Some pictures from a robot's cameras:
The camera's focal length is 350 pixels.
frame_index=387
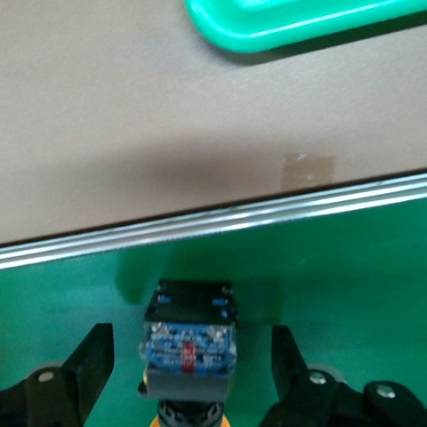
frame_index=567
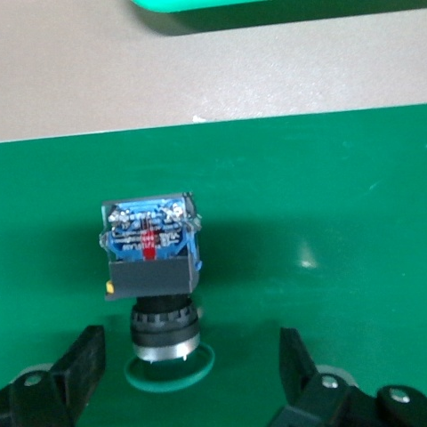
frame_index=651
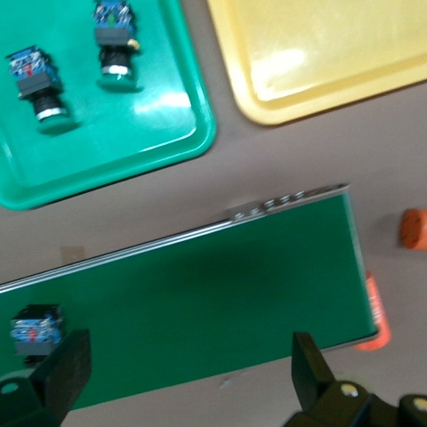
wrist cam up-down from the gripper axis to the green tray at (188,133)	4.8 inches up
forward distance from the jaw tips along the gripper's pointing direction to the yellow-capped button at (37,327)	6.2 inches
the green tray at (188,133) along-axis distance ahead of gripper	8.7 inches
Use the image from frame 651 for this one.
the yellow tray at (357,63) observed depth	13.8 inches
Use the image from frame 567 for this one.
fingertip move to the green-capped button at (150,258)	0.6 inches to the left, 1.9 inches up, 1.2 inches back
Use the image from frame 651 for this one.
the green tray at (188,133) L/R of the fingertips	Left
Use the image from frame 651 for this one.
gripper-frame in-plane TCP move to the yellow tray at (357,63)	6.2 inches to the right, 7.6 inches up
